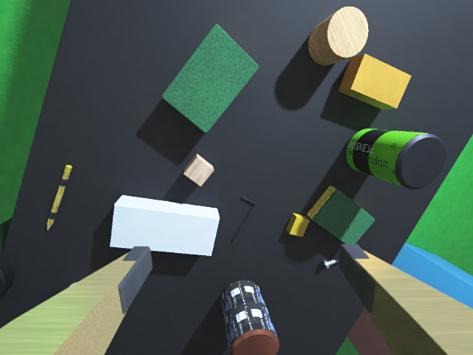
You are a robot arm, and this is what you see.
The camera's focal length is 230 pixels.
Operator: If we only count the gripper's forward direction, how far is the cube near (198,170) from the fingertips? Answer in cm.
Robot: About 21.5 cm
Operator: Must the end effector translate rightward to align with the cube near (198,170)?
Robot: No
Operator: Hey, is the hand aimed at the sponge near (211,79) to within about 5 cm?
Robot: No
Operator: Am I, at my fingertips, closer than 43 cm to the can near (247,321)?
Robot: Yes
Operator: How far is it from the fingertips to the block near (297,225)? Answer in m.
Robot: About 0.303 m
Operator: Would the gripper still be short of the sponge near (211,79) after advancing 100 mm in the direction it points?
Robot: Yes
